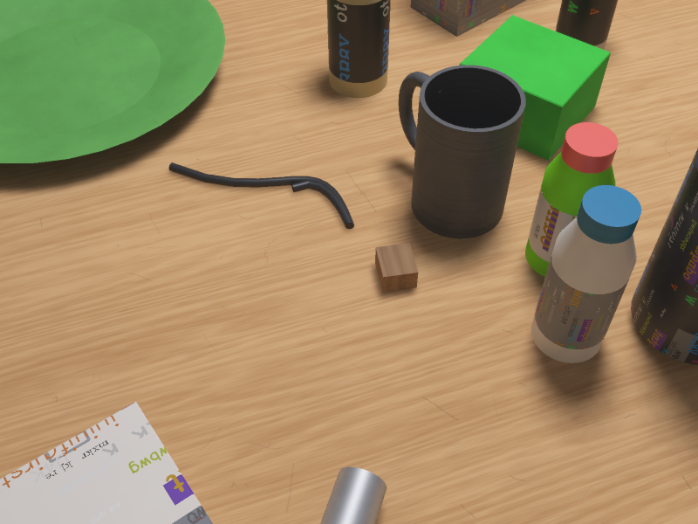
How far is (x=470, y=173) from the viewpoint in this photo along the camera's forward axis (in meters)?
0.505

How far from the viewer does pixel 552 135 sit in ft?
1.916

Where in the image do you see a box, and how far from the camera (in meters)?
(544, 79), 0.582 meters

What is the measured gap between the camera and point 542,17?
0.725 meters

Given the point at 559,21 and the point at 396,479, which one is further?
the point at 559,21

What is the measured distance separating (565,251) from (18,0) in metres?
0.555

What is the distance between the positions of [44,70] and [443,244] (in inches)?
14.73

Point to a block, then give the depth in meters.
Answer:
[396, 267], 0.516 meters

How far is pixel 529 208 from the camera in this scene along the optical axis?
57.1 cm

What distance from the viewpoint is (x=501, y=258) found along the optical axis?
21.30 inches

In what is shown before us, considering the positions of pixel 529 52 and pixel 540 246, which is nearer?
pixel 540 246

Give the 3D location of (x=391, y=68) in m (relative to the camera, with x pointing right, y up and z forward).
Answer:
(0.036, 0.164, 0.677)

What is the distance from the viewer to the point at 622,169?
1.956ft

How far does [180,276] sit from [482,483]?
0.236 m

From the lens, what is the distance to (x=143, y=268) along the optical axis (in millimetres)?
537

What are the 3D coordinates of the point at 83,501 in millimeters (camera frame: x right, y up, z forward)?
(-122, -110, 367)

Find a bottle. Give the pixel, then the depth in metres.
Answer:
(569, 187), 0.472 metres

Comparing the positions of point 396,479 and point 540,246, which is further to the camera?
point 540,246

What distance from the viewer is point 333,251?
21.50 inches

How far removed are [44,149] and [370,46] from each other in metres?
0.257
